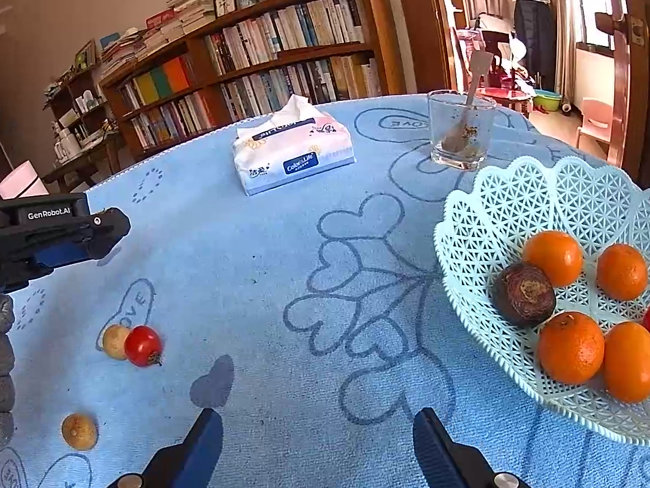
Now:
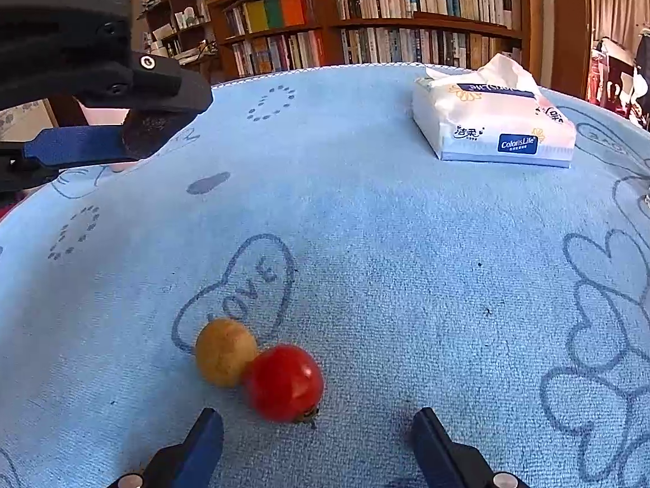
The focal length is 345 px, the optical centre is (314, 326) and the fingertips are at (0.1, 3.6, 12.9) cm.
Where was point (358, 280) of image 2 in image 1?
[182, 288]
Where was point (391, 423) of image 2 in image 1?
[194, 353]
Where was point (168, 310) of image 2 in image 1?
[92, 334]
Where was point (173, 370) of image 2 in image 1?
[96, 362]
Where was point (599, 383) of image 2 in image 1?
[330, 297]
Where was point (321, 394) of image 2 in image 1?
[162, 349]
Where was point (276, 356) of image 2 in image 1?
[132, 332]
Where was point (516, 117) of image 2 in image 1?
[295, 144]
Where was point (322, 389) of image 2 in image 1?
[163, 346]
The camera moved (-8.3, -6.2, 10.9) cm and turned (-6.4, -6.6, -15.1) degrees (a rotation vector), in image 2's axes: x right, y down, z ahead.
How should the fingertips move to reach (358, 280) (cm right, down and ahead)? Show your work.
Match in image 1: (182, 288)
Lens distortion: too large to triangulate
Estimated depth ≈ 16.7 cm
Right of the camera = (x − centre x) × depth / focal length = (358 − 314) × 16.7 / 345 = 2.1 cm
Down from the camera = (y − centre y) × depth / focal length = (280 − 326) × 16.7 / 345 = -2.2 cm
Offset = (right, down, depth) − fingertips = (2.1, -2.2, 16.7) − (0.1, 3.6, 12.9) = (2.0, -5.8, 3.8) cm
Would the fingertips close on that exact spot? no
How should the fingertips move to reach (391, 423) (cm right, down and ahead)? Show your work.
Match in image 1: (194, 353)
Lens distortion: too large to triangulate
Estimated depth ≈ 12.4 cm
Right of the camera ≈ 2.9 cm
Down from the camera ≈ 3.7 cm
Offset = (right, down, depth) − fingertips = (2.9, 3.7, 12.4) − (0.1, 3.6, 12.9) = (2.8, 0.1, -0.5) cm
Would the fingertips close on that exact spot? maybe
